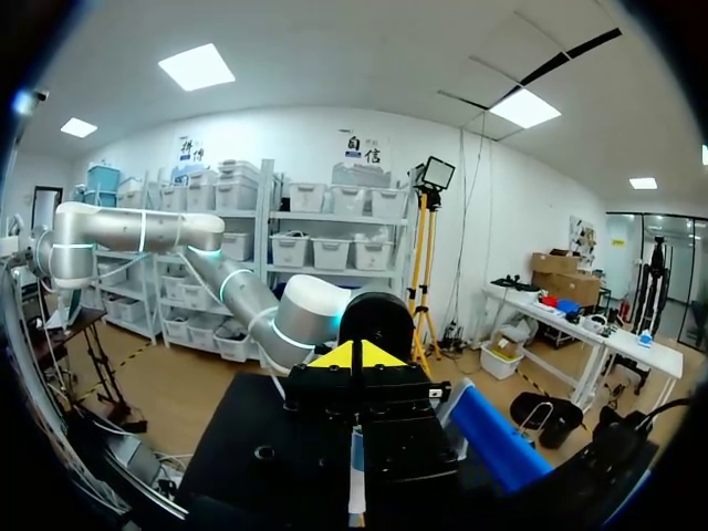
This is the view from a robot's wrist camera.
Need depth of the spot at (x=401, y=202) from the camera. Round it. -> 180 cm.
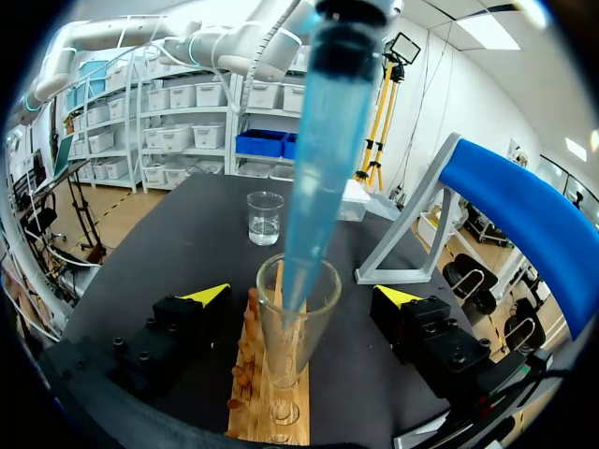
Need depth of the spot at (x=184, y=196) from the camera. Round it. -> 46 cm.
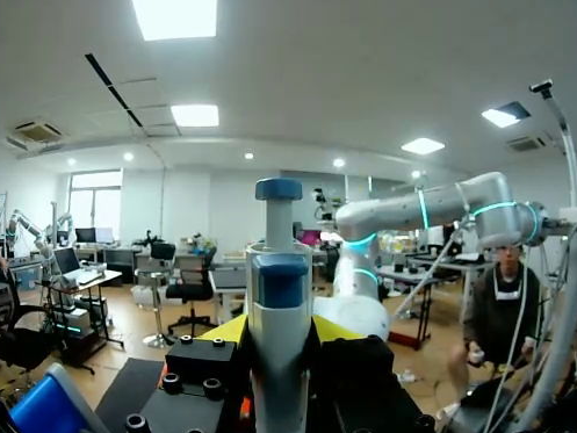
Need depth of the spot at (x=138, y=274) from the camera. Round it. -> 201 cm.
